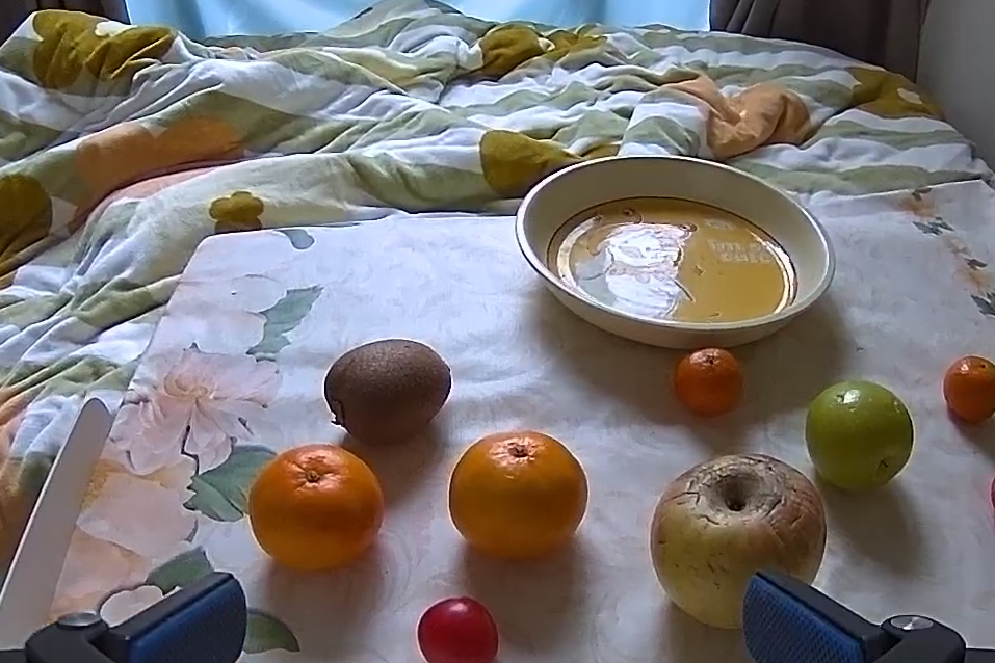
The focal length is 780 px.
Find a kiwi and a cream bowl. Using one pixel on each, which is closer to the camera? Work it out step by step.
Kiwi: at (387, 391), depth: about 36.7 cm
Cream bowl: at (577, 189), depth: about 51.5 cm
Compare the depths: 36.7 < 51.5
Closer to the camera: kiwi
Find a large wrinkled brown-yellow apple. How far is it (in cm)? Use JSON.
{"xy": [733, 518], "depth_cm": 27.6}
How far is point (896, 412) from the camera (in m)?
0.330
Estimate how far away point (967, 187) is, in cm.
54.9
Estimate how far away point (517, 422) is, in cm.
39.3
